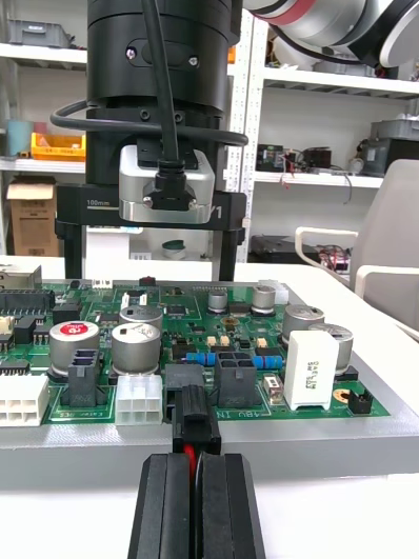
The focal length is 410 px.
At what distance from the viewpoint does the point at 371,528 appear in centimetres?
13.5

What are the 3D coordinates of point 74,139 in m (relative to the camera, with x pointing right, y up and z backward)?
(-0.755, 0.783, -2.295)

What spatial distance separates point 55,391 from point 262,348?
0.282ft

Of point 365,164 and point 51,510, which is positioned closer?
point 51,510

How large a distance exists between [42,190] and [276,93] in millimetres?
1553

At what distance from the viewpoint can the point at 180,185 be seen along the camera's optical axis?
15.7cm

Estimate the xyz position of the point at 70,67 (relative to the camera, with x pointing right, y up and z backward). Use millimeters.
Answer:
(-781, 1188, -2295)

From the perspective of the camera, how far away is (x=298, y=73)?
7.529ft

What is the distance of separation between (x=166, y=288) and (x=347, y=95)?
286.2 cm

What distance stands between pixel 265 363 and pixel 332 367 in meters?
0.034

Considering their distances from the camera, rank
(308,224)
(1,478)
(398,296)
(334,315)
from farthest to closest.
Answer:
(308,224) → (398,296) → (334,315) → (1,478)

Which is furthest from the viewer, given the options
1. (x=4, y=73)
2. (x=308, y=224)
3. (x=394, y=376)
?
(x=308, y=224)

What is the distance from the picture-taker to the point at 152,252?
2.760 meters

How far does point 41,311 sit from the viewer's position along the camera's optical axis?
0.682 ft

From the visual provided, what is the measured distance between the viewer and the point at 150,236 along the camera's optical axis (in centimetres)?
271.9

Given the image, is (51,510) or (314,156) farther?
(314,156)

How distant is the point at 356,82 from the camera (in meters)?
2.359

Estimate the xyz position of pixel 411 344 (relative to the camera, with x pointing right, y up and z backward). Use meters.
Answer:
(0.267, -0.087, -0.546)

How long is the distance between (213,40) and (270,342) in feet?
0.548

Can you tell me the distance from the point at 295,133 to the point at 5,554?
2.874 metres

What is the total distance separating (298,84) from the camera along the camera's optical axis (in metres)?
2.417

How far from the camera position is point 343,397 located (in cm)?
14.7
